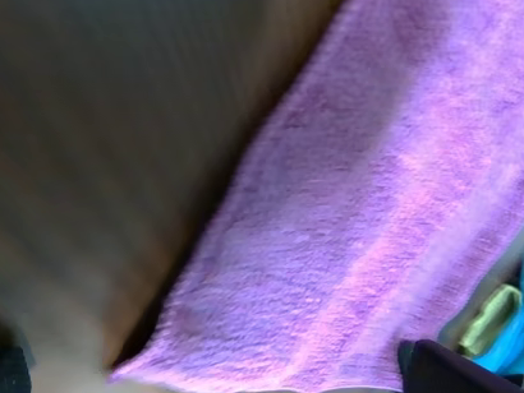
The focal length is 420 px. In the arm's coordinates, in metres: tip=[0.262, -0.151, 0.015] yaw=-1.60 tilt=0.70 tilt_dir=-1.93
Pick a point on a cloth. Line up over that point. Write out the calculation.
Cloth: pixel (355, 239)
Going straight down, the gripper lands at: (141, 291)
Gap right in the picture ≈ 0.081 m
Gap up in the picture ≈ -0.016 m (measured in the arm's xy plane; from this camera angle, the point appears above the landing spot)
Picture right, in the arm's axes = (cos(yaw), sin(yaw)) = (cos(-1.60), sin(-1.60)) = (-0.029, -1.000)
Picture up, in the arm's axes = (-sin(yaw), cos(yaw)) = (1.000, -0.029)
Move = gap right · picture right + gap up · picture up = 0.081 · (-0.029, -1.000) + (-0.016) · (1.000, -0.029) = (-0.018, -0.081) m
Target = tip + move = (0.262, -0.151) + (-0.018, -0.081) = (0.244, -0.232) m
Distance to move = √((-0.018)² + (-0.081)²) = 0.083 m
Lined up before moving (within 0.02 m)? 0.083 ≥ 0.02, so no
